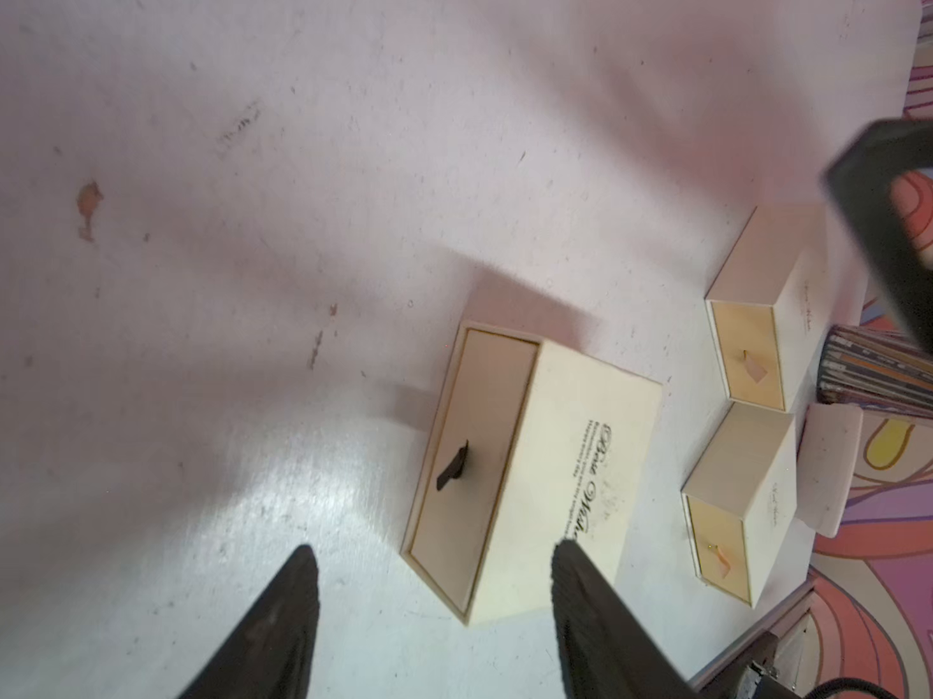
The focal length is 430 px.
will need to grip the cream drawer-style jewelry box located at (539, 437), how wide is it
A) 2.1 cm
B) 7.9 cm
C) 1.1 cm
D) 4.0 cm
B
